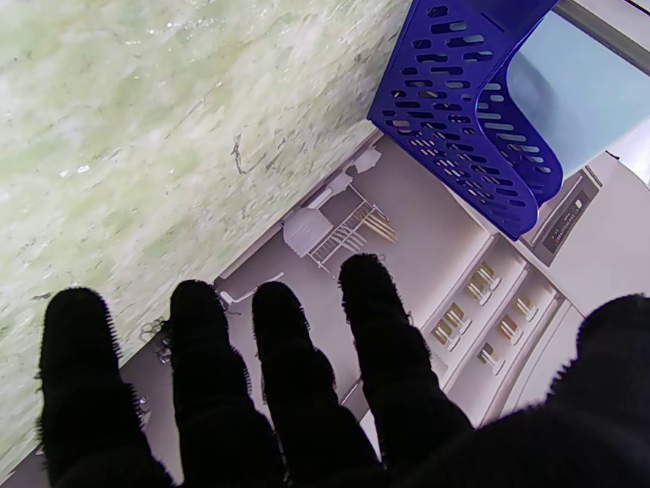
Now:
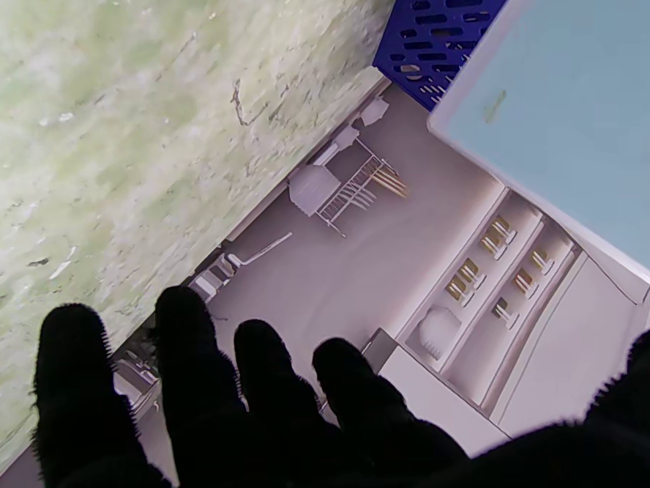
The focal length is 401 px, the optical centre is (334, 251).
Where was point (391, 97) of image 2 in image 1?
[383, 148]
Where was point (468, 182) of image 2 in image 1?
[453, 230]
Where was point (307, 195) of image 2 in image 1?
[300, 236]
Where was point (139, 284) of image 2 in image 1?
[132, 319]
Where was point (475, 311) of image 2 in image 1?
[461, 356]
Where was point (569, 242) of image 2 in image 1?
[552, 290]
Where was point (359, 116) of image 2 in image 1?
[352, 163]
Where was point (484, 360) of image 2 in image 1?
[470, 405]
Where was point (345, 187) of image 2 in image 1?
[337, 230]
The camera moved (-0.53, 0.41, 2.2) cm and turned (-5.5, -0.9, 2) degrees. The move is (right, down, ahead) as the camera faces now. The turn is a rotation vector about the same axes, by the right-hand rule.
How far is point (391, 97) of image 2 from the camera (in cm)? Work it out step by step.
Match in image 1: (383, 148)
Lens distortion: small
Corrected for the turn = (383, 148) rotated by (5.5, 0.9, -2) degrees = (387, 104)
Parallax in y = 104 - 97 = 7 px, too small to triangulate
Depth ≈ 93.0 cm
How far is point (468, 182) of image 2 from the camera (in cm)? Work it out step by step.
Match in image 1: (453, 230)
Lens distortion: small
Corrected for the turn = (453, 230) rotated by (5.5, 0.9, -2) degrees = (460, 187)
Parallax in x = 460 - 468 = -8 px, too small to triangulate
Depth ≈ 94.9 cm
